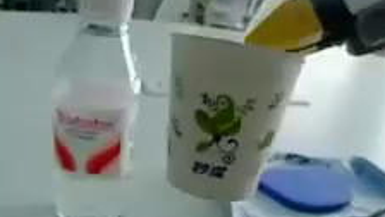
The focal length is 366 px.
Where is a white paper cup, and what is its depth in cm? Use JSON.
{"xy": [227, 114], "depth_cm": 17.8}
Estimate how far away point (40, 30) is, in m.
0.797
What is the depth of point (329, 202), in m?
0.335
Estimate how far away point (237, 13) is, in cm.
327.5
